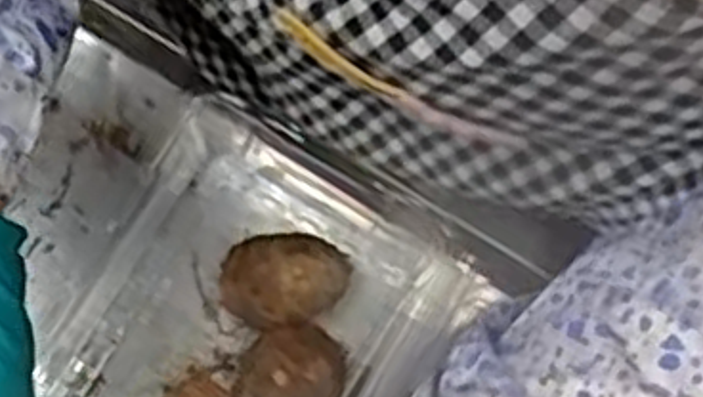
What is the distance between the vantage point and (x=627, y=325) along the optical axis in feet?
1.253

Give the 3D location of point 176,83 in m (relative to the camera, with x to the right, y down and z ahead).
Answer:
(-0.081, -0.053, 0.558)

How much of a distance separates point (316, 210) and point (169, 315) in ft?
0.263

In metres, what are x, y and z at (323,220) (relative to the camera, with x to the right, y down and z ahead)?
(-0.013, 0.010, 0.539)

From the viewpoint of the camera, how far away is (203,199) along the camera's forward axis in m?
0.541

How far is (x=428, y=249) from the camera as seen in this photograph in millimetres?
533

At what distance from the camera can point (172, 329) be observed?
0.526 m

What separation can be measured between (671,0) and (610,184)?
0.348 ft

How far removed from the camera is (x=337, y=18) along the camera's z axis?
321 mm

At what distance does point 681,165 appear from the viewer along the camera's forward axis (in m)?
0.336

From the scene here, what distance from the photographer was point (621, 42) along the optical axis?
271 millimetres

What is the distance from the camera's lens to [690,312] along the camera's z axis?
379 mm

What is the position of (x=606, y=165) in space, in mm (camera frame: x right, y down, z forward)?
(73, -9, 352)

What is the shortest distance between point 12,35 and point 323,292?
185 millimetres

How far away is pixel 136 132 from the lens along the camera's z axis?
54.7 centimetres
